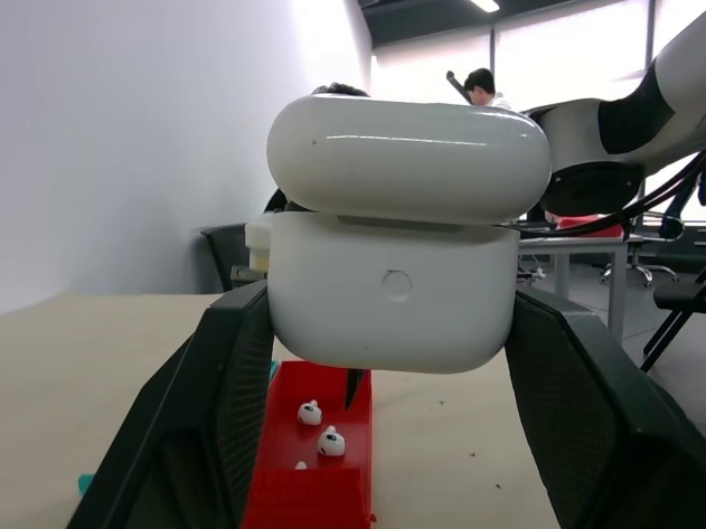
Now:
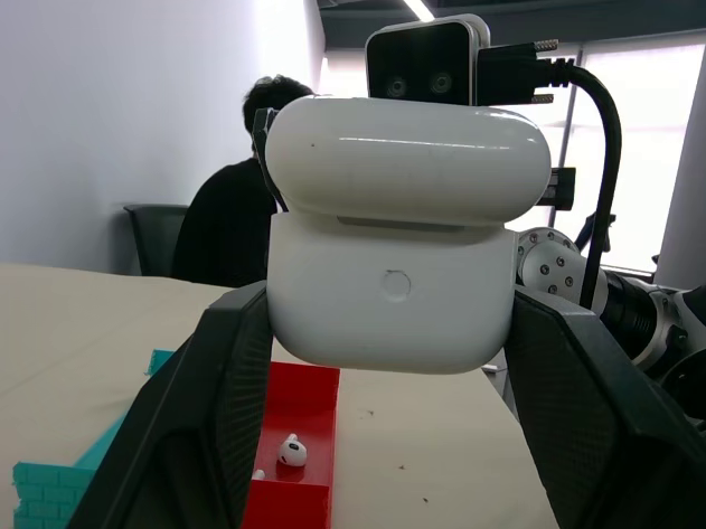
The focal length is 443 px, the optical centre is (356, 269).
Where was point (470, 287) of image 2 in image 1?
moved
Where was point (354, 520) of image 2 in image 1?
[421, 509]
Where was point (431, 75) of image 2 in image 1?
moved
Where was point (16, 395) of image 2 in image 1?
[117, 410]
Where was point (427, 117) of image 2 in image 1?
moved
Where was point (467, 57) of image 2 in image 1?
moved
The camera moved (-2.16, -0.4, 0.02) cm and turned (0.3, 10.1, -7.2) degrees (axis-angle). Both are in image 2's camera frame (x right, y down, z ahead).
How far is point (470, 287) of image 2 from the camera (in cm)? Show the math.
Same point in image 1: it moved, so can't triangulate
Estimated depth ≈ 8.6 cm
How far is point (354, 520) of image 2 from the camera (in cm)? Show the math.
Same point in image 1: (421, 509)
Lens distortion: small
With the camera's turn undone = (421, 509) rotated by (-0.3, -10.1, 7.2) degrees = (312, 512)
Disparity in x = 312 - 354 = -42 px
Pixels from centre = 312 - 356 = -44 px
Depth = (focal length · move right - pixels from centre · move ahead) / disparity = (443 · (-2.16) - (-44) · 0.02) / (-42) = (-956.88 - (-0.88)) / (-42) = -956 / (-42) = 22.8 cm
